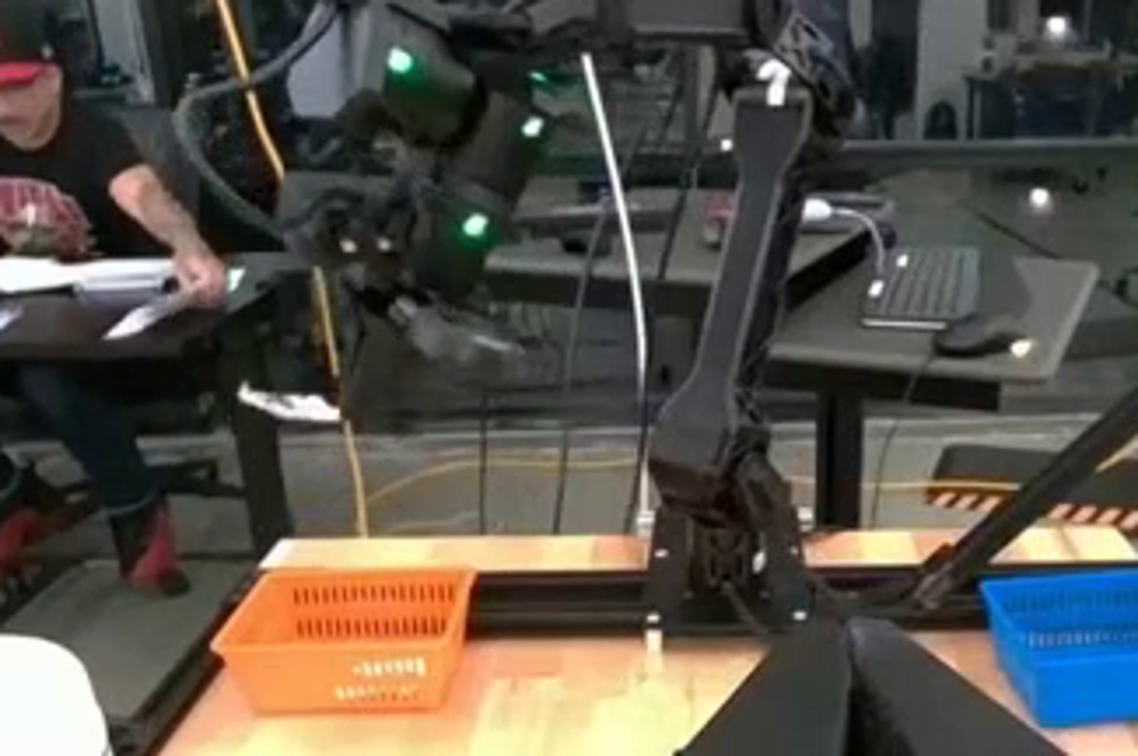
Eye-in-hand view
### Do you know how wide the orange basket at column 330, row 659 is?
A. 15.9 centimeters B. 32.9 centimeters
A

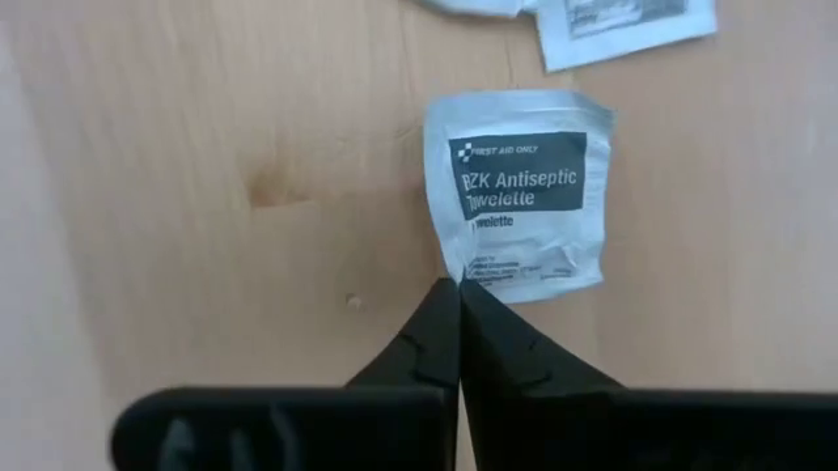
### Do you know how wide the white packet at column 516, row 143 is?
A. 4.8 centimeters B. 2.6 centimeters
A

